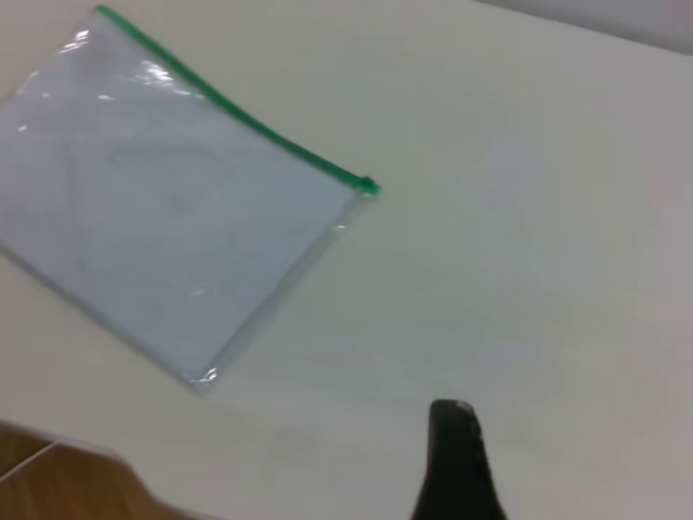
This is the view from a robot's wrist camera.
distant one of the point at (381, 491), the point at (376, 56): the point at (376, 56)
the point at (603, 326) depth from viewpoint: 53.5 centimeters
the point at (541, 399) z-depth: 49.6 centimeters
the point at (388, 96) depth value: 64.1 centimeters
d_depth(the point at (108, 238), the point at (209, 456)): 7.8 centimeters
